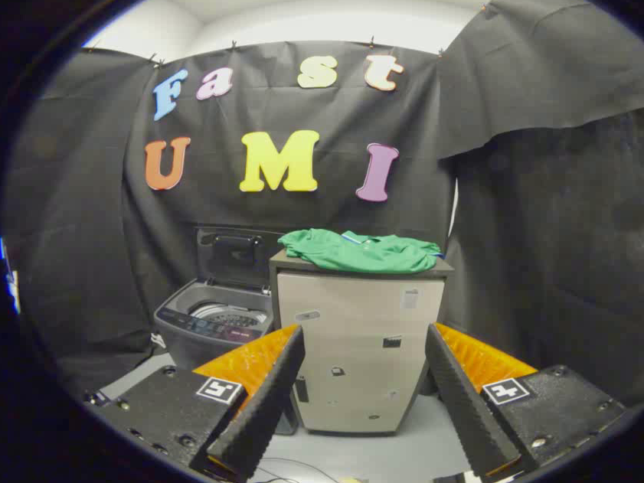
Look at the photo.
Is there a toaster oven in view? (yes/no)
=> no
Where in the image do you see a square black-and-white marker tag, and how far from the camera (in cm)?
=> (220,390), 7.3 centimeters
Give a pixel on a small beige cabinet, and its distance along the optical axis in cm.
=> (360,351), 55.4 centimeters
